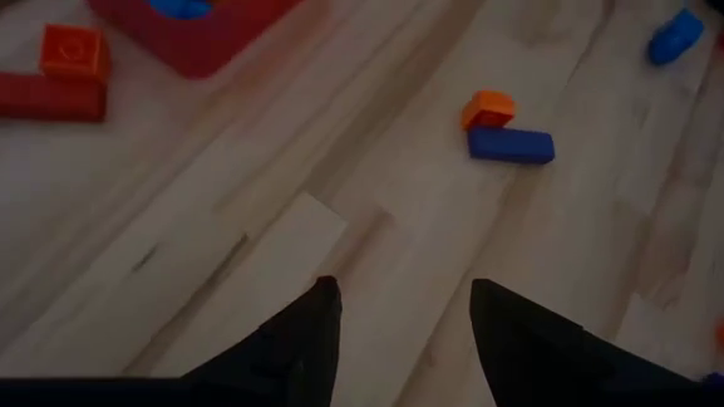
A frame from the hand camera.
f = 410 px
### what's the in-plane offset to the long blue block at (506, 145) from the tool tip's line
The offset is 9.9 centimetres to the right and 0.6 centimetres up.

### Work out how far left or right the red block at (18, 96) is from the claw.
From here, 23.0 centimetres to the left.

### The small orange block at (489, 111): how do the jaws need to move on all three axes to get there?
Move the gripper 8.2 centimetres to the right, 3.4 centimetres up and 24.2 centimetres forward.

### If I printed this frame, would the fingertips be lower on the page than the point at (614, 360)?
No.

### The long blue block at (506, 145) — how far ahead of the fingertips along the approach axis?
24.6 centimetres.

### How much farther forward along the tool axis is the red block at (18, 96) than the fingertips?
Estimated 16.3 centimetres.

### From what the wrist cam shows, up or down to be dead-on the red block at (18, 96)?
Direction: up.

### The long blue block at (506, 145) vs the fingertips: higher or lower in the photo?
In the photo, the long blue block at (506, 145) appears higher than the fingertips.

